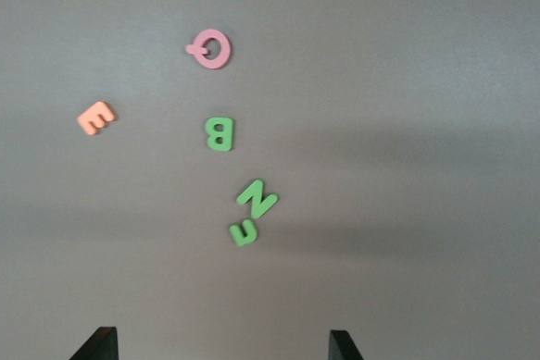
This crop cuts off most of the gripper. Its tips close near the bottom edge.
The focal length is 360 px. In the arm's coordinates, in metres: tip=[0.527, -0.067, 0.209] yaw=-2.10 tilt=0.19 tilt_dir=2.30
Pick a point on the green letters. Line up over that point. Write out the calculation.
Green letters: pixel (255, 198)
Spot straight below the gripper: (248, 217)
Error right in the picture ≈ 0.008 m
Error up in the picture ≈ 0.022 m
Picture right, in the arm's axes = (cos(yaw), sin(yaw)) = (cos(-2.10), sin(-2.10)) = (-0.505, -0.863)
Picture up, in the arm's axes = (-sin(yaw), cos(yaw)) = (0.863, -0.505)
Move = error right × picture right + error up × picture up = 0.008 × (-0.505, -0.863) + 0.022 × (0.863, -0.505) = (0.015, -0.018) m
Target = tip + move = (0.527, -0.067) + (0.015, -0.018) = (0.542, -0.085) m
Distance to move = √(0.015² + (-0.018)²) = 0.023 m
Already lined up (within 0.02 m)? 0.023 ≥ 0.02, so no
